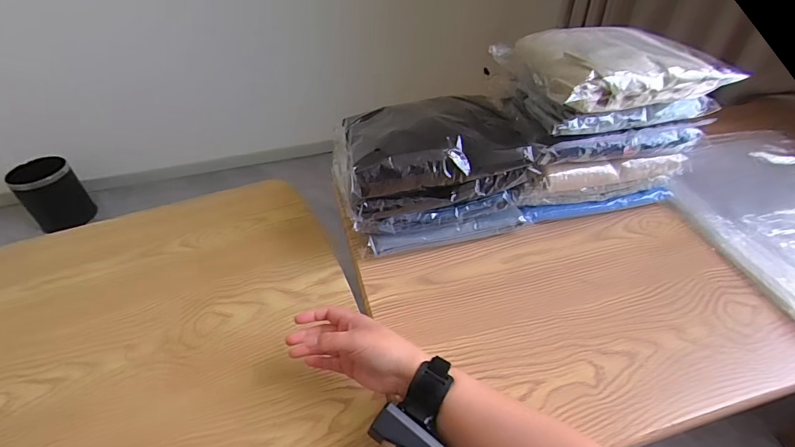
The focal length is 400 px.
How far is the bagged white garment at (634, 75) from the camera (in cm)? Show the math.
Endpoints: (516, 80), (743, 70)
Real span ≈ 33.5 cm
Span in pixels = √((743 − 516)² + (80 − 70)²) = 227 px
Depth = focal length × real span ÷ span in pixels = 400 × 33.5 ÷ 227 = 59.0 cm
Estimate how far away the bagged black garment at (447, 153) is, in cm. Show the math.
Endpoints: (343, 183), (534, 147)
Real span ≈ 29.4 cm
Span in pixels = √((534 − 343)² + (183 − 147)²) = 194 px
Depth = focal length × real span ÷ span in pixels = 400 × 29.4 ÷ 194 = 60.6 cm
